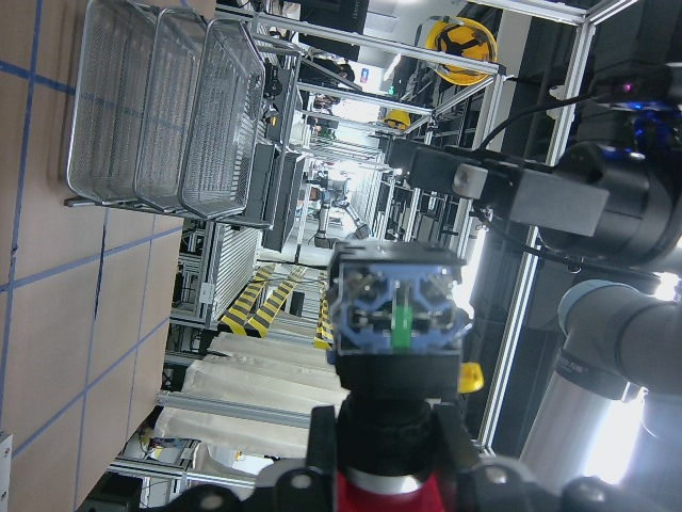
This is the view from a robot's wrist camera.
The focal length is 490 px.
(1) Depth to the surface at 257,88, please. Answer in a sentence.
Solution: I'd say 941 millimetres.
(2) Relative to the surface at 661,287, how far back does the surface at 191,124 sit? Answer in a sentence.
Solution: It's 216 millimetres deeper.
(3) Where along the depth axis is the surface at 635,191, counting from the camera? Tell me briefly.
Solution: Roughly 313 millimetres from the viewpoint.
